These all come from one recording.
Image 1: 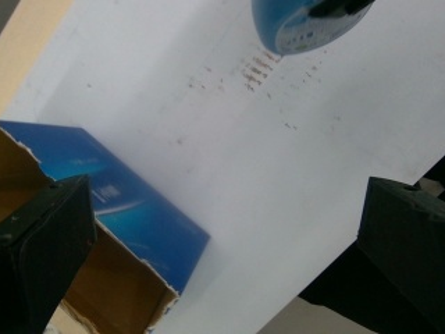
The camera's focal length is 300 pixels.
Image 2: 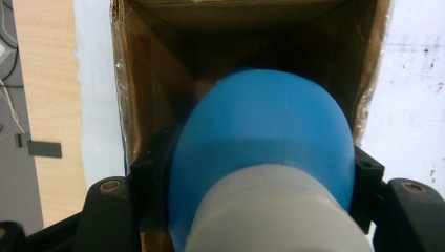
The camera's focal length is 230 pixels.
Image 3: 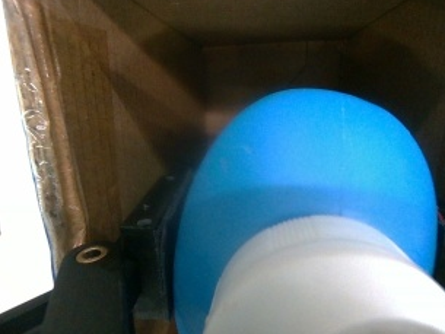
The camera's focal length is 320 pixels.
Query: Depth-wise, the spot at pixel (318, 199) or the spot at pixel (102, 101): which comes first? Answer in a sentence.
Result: The spot at pixel (318, 199) is closer to the camera.
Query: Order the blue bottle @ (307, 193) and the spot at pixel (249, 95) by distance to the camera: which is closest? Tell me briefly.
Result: the blue bottle @ (307, 193)
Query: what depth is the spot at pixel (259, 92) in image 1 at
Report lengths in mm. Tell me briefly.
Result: Maybe 396 millimeters.
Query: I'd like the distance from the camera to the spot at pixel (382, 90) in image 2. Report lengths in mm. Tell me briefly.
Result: Depth: 243 millimeters.
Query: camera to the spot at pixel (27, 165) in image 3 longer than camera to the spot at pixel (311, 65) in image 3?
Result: yes
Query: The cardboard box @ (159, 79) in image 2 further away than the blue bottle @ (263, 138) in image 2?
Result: yes
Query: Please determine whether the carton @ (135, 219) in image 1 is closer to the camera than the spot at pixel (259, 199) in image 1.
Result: yes
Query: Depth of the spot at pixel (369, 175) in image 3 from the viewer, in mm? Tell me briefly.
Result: Maybe 62 millimeters.
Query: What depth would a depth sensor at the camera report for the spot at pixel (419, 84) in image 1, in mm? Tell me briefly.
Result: Looks like 376 millimeters.
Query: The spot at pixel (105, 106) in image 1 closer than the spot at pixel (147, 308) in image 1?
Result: no
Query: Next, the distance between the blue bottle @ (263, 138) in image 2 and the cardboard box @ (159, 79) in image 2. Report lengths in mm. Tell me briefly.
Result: Looks like 82 millimeters.
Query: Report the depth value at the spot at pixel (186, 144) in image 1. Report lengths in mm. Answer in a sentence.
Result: Its depth is about 413 millimeters.
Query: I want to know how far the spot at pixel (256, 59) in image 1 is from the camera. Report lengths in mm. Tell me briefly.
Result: Around 392 millimeters.
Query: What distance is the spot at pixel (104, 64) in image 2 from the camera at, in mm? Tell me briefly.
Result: 261 millimeters, roughly.
